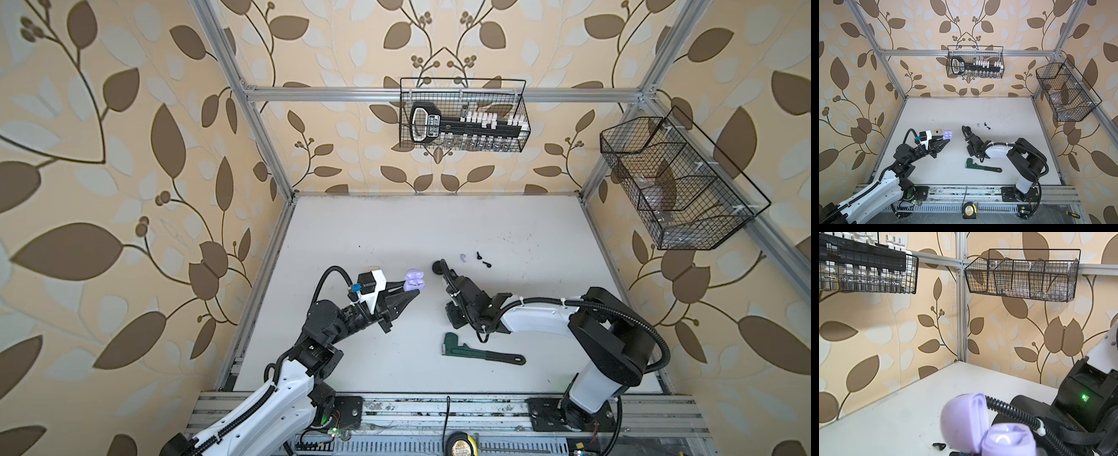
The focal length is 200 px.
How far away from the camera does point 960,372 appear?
2.791 feet

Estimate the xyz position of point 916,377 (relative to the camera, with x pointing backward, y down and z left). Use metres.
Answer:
(-0.831, 0.124, 0.188)

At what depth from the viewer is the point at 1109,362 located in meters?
0.210

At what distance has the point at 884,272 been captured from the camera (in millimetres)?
493

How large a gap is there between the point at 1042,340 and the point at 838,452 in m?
0.674

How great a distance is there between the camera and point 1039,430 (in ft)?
0.548

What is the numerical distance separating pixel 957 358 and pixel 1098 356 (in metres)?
0.812

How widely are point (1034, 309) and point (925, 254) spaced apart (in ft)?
1.429

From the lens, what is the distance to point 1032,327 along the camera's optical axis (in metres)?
0.778

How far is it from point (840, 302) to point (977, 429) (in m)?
0.625

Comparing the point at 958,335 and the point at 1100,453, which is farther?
the point at 958,335

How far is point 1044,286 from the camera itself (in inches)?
25.67

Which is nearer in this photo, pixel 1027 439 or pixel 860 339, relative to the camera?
pixel 1027 439

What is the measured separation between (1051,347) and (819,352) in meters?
0.708

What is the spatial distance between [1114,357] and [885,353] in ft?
2.190

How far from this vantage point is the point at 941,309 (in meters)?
0.881

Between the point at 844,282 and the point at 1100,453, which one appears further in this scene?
the point at 844,282

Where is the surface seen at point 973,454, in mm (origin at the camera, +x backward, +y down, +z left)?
(-83, 43, -3)

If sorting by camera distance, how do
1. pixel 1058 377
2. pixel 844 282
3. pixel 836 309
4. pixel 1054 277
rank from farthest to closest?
pixel 1058 377, pixel 1054 277, pixel 836 309, pixel 844 282

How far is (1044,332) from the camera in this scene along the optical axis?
2.461ft

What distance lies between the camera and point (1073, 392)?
23.0 cm

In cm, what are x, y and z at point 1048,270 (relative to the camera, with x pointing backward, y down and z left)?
(-65.7, -24.1, -28.0)

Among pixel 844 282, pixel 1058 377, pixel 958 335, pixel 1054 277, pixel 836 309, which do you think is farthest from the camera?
pixel 958 335
